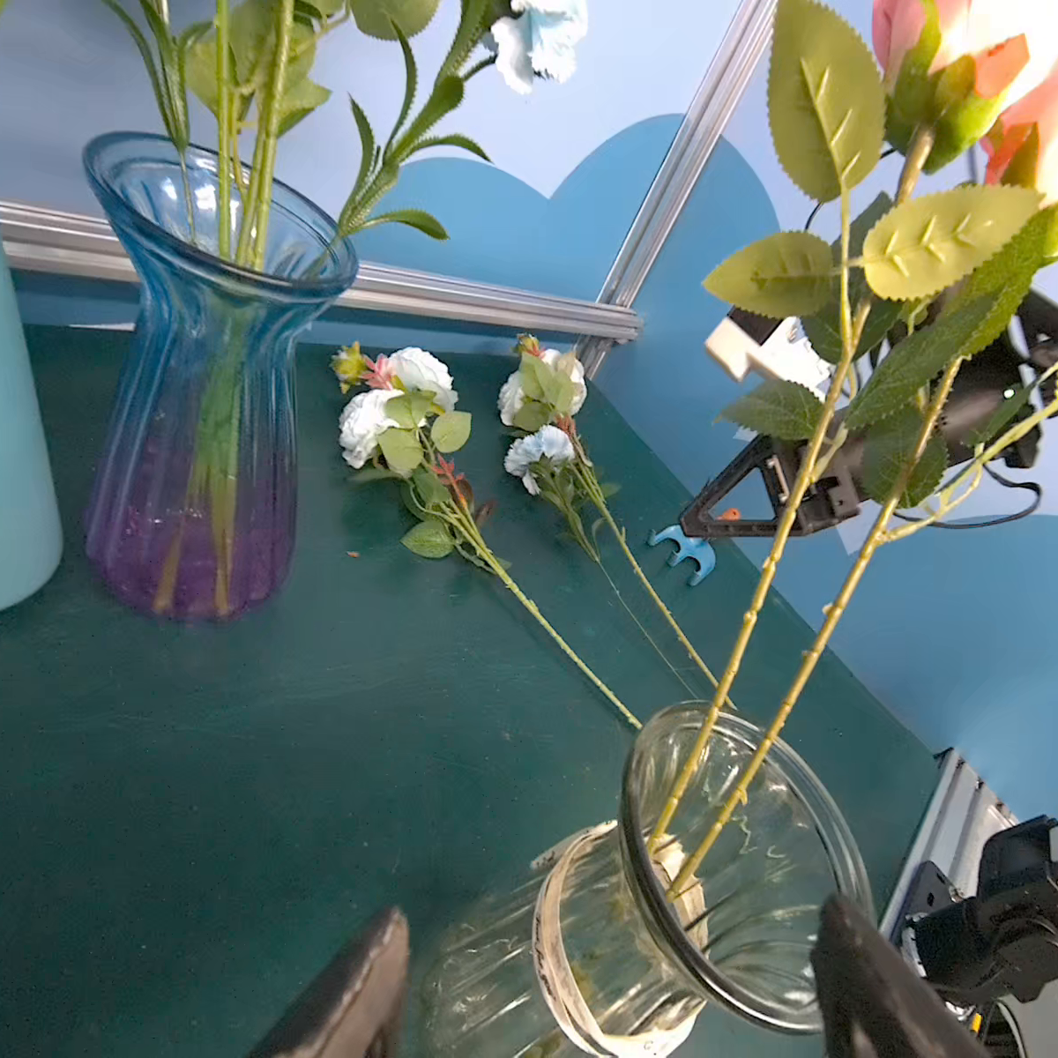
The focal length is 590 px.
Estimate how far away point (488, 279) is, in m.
0.68
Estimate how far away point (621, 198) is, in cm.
71.8
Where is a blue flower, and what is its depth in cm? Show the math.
Location: (532, 41)
Opposite edges: (490, 47), (575, 47)
Apparent span = 575 − 490 = 85 px
True span ≈ 3.5 cm
Depth = focal length × true span ÷ apparent span = 590 × 3.5 ÷ 85 = 24.3 cm
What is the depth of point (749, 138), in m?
0.67
